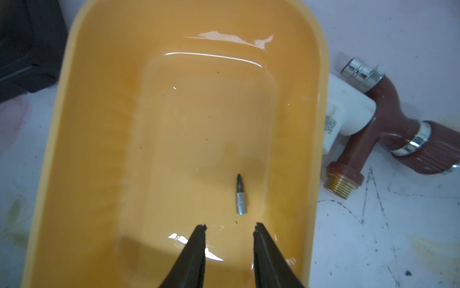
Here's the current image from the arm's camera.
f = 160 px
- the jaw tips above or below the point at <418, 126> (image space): below
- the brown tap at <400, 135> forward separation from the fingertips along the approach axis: 2.2 inches
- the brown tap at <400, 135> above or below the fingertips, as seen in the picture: above
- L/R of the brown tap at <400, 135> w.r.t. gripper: right
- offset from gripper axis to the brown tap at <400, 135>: right by 5.5 inches / up by 1.3 inches
